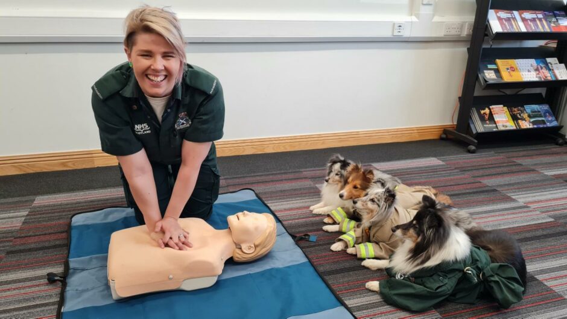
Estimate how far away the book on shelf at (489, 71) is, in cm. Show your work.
Endpoints: (491, 59), (490, 82)
Real size ≈ 20.6 cm
Size in pixels = √((491 − 490)² + (82 − 59)²) = 23 px
Focal length ≈ 400 px
Depth = focal length × real size ÷ size in pixels = 400 × 20.6 ÷ 23 = 358.3 cm
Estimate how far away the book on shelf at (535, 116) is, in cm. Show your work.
Endpoints: (530, 104), (540, 127)
Real size ≈ 23.4 cm
Size in pixels = √((540 − 530)² + (127 − 104)²) = 25 px
Depth = focal length × real size ÷ size in pixels = 400 × 23.4 ÷ 25 = 374.4 cm
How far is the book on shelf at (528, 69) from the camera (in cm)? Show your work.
Endpoints: (514, 60), (542, 79)
Real size ≈ 30.5 cm
Size in pixels = √((542 − 514)² + (79 − 60)²) = 34 px
Depth = focal length × real size ÷ size in pixels = 400 × 30.5 ÷ 34 = 358.8 cm
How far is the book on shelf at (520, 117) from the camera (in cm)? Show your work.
Endpoints: (515, 106), (526, 128)
Real size ≈ 23.1 cm
Size in pixels = √((526 − 515)² + (128 − 106)²) = 25 px
Depth = focal length × real size ÷ size in pixels = 400 × 23.1 ÷ 25 = 369.6 cm
